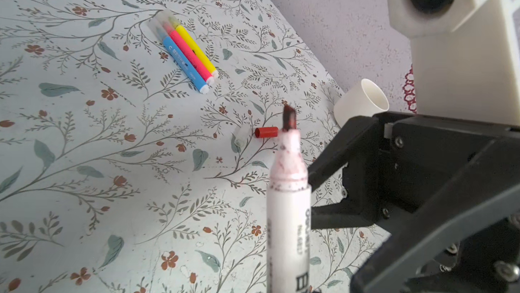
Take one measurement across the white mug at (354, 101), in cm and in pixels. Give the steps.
True size: about 11.2 cm
Edges: (333, 109), (382, 92)
Size in the image = sqrt((382 - 333)^2 + (109 - 92)^2) = 52 px
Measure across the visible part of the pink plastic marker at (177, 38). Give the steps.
True size: about 13.9 cm
Edges: (158, 13), (212, 83)
Size in the image = sqrt((212 - 158)^2 + (83 - 13)^2) = 88 px
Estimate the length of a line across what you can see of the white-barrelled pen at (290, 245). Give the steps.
True size: about 1.4 cm
Edges: (267, 245), (309, 245)
Size in the image = 309 - 267 = 42 px
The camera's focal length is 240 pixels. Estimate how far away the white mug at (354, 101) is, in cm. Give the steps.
Distance from the camera = focal length * true size / size in the image = 240 * 11.2 / 52 = 51.7 cm
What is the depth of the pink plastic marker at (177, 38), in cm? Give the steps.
Distance from the camera = focal length * true size / size in the image = 240 * 13.9 / 88 = 37.9 cm
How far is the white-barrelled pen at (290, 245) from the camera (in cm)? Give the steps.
Distance from the camera = focal length * true size / size in the image = 240 * 1.4 / 42 = 8.0 cm
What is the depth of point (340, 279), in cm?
34.8
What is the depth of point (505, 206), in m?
0.077
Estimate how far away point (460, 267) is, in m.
0.102
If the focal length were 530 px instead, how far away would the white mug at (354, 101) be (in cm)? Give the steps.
Distance from the camera = focal length * true size / size in the image = 530 * 11.2 / 52 = 114.2 cm
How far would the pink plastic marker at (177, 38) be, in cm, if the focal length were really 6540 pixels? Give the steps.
Distance from the camera = focal length * true size / size in the image = 6540 * 13.9 / 88 = 1033.0 cm
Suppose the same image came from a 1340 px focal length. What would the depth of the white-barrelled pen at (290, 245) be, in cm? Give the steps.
Distance from the camera = focal length * true size / size in the image = 1340 * 1.4 / 42 = 44.7 cm
